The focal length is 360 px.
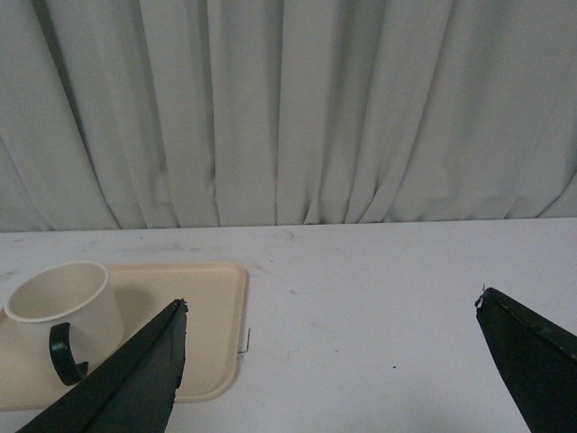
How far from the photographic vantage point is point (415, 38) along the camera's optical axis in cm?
46.1

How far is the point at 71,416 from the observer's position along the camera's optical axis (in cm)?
6.1

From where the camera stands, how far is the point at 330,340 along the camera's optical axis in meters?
0.426

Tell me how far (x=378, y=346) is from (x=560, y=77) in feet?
1.482

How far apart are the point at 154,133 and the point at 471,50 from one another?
0.461m

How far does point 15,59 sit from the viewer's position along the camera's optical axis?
1.485 ft

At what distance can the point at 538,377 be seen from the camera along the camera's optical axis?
7.9 centimetres

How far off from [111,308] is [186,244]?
8.64 inches

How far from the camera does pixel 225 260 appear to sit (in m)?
0.565

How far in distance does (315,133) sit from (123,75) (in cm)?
27.1

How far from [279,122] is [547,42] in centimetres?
37.4

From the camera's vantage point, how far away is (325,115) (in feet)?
1.672

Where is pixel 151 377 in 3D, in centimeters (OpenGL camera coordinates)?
(-3.0, -3.5, -7.9)

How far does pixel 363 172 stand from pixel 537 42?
0.284 metres

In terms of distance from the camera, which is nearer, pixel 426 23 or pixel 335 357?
pixel 335 357

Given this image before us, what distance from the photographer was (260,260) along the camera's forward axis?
22.21 inches

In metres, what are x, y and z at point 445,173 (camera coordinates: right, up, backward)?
(0.261, 0.079, -0.595)

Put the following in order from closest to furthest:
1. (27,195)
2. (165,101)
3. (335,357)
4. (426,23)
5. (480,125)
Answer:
(335,357) → (426,23) → (165,101) → (480,125) → (27,195)

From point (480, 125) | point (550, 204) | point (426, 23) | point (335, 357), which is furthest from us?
point (550, 204)

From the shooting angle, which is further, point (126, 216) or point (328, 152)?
point (126, 216)

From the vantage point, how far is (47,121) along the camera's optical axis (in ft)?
1.656

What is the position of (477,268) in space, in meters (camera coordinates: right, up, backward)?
(0.288, -0.073, -0.545)

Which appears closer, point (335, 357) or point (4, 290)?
point (335, 357)
